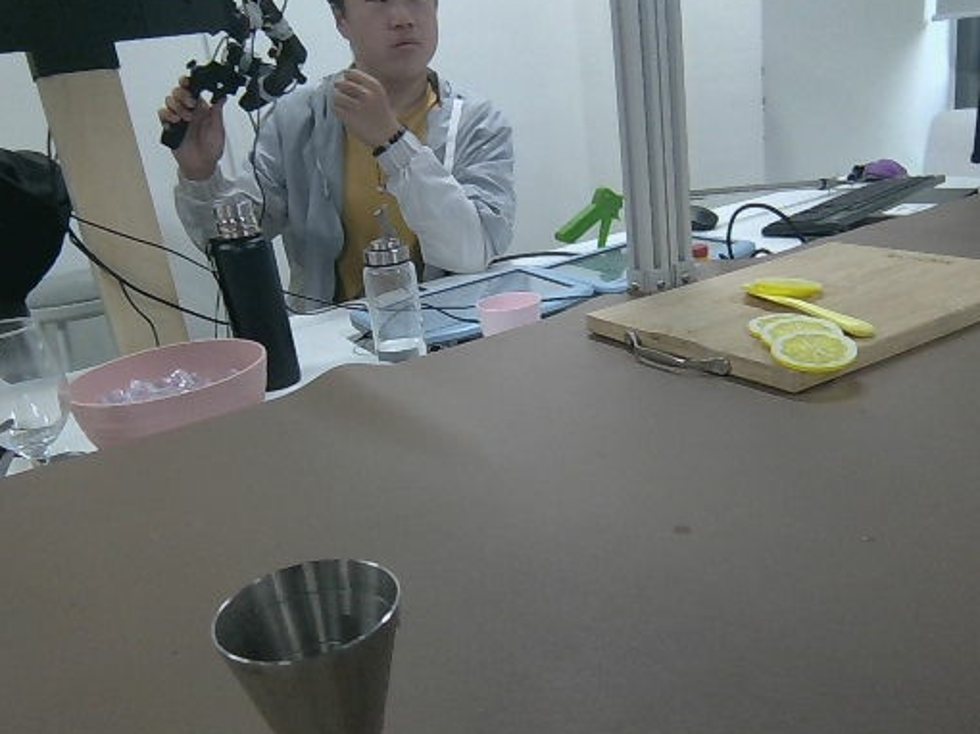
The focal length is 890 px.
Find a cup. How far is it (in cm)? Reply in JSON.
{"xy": [512, 308], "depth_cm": 105.5}
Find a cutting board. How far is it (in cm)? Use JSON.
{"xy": [917, 296], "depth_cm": 73.0}
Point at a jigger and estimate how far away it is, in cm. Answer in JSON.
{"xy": [306, 633], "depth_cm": 24.6}
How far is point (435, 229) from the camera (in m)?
1.503
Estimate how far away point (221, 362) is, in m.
0.970
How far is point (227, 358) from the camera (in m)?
0.967
